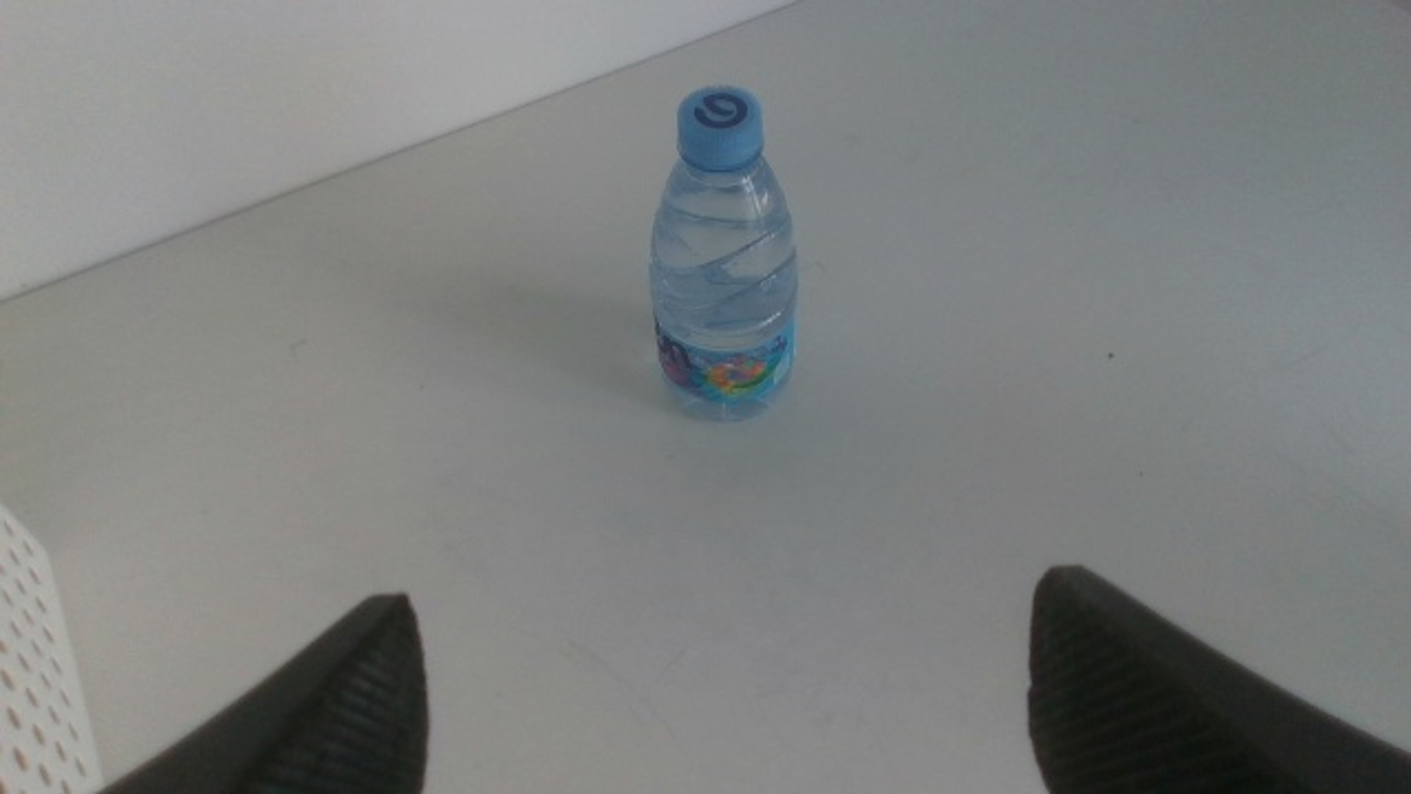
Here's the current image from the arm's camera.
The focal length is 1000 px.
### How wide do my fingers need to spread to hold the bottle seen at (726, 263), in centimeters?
6 cm

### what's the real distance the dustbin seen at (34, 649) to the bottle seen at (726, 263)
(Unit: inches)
12 in

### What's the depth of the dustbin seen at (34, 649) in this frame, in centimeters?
39 cm

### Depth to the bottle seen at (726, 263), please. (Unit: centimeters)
40 cm

